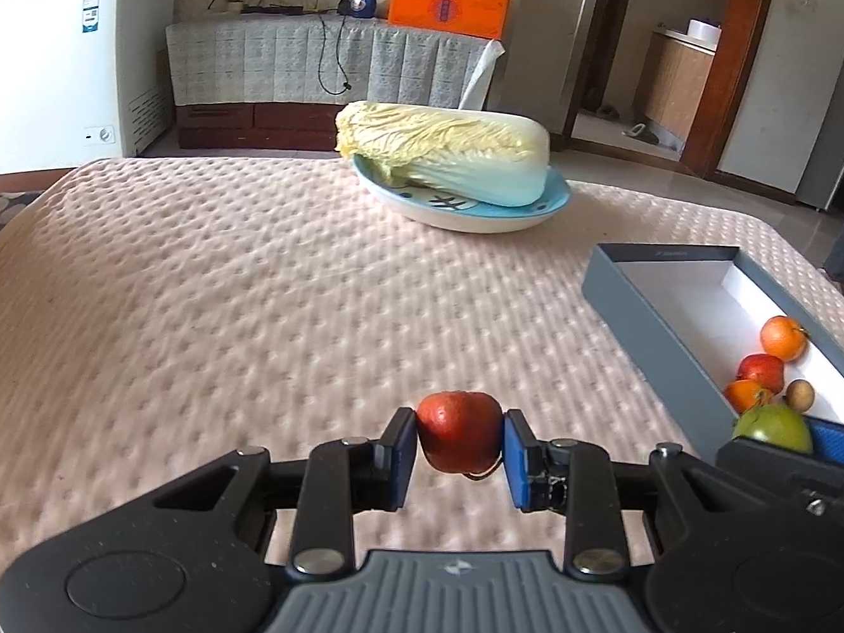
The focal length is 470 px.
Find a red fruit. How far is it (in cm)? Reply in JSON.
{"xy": [459, 426], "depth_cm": 14.3}
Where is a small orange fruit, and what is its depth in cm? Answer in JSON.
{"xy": [744, 394], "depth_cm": 24.0}
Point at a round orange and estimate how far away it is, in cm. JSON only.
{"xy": [783, 337], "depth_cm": 30.9}
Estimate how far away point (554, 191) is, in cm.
43.7
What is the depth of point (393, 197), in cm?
35.8
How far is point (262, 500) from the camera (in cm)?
8.6
